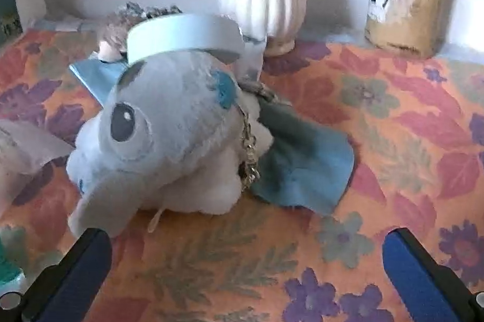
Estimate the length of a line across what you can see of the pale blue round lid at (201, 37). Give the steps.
Physical size ≈ 6.5 cm
Opposite edges: (126, 39), (243, 37)
Size in pixels = sqrt((243 - 126)^2 + (39 - 37)^2) = 117 px
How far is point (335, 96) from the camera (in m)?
0.276
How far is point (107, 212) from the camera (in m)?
0.134
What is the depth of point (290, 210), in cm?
18.5
